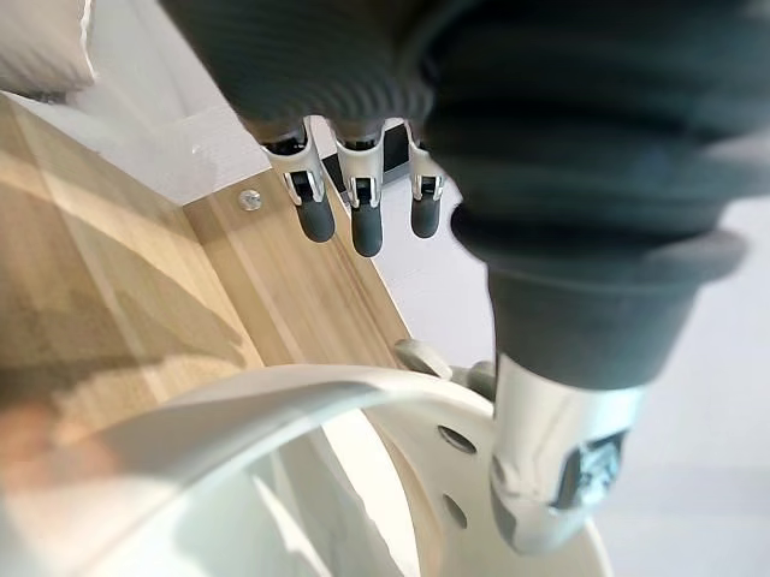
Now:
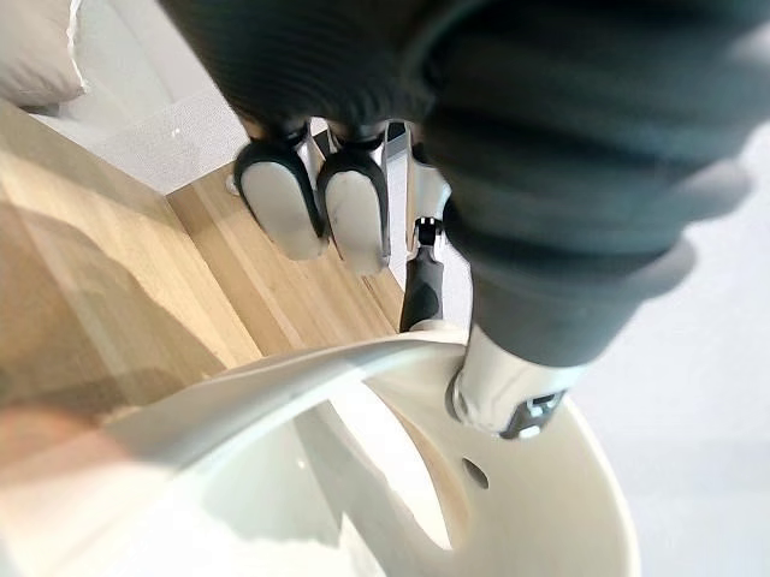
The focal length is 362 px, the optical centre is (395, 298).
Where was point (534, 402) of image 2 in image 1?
on the gripper
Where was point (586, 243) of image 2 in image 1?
on the gripper
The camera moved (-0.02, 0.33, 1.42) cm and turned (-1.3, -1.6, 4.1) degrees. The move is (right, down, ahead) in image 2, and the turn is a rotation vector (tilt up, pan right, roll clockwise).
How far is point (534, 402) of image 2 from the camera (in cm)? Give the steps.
Same point in image 1: it moves with the camera, so can't triangulate
Depth by eye ~ 7.5 cm
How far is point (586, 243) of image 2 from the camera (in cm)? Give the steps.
Same point in image 1: it moves with the camera, so can't triangulate
Depth by eye ~ 5.2 cm
